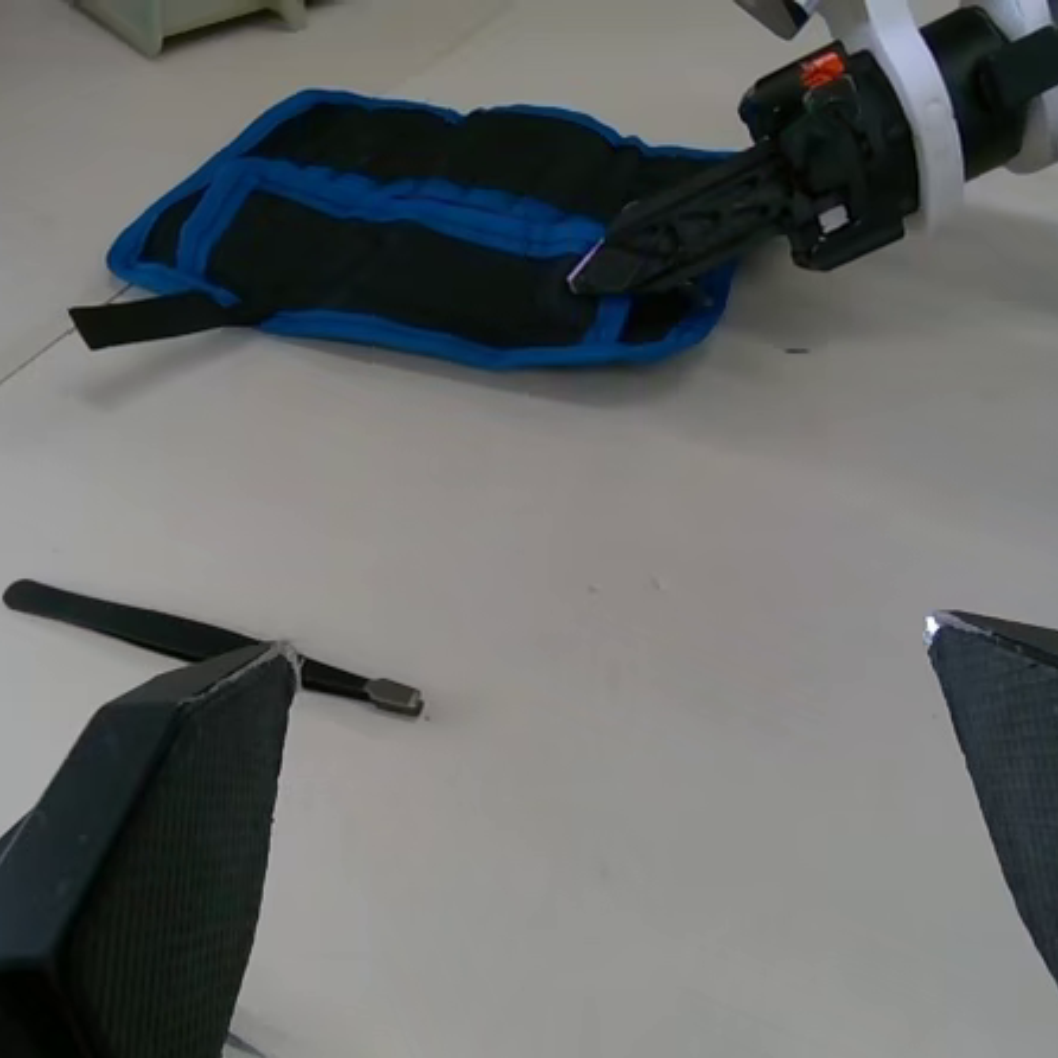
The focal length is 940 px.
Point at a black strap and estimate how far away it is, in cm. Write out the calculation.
Location: (162, 319)
Edges: (79, 329), (236, 308)
Apparent size = √((236 - 79)² + (329 - 308)²) = 158 px
Actual size ≈ 5.1 cm
Distance = focal length × actual size / apparent size = 940 × 5.1 / 158 = 30.3 cm
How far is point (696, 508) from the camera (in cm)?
27.3
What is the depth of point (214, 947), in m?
0.077
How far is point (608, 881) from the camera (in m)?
0.201
